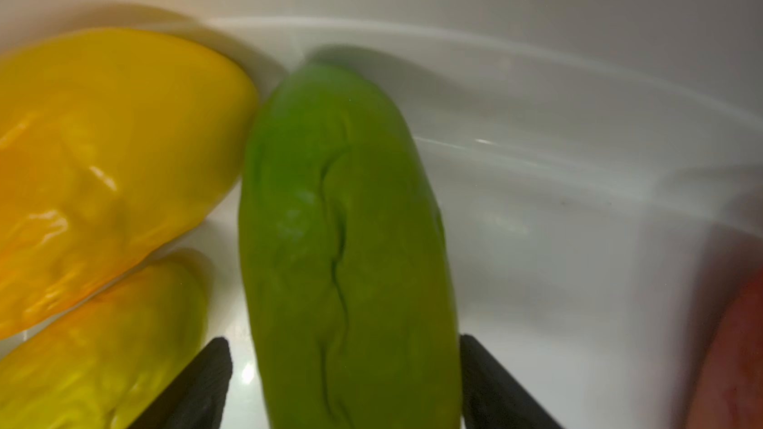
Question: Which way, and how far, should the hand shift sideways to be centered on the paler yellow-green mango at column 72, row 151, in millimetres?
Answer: From here, 57 millimeters left.

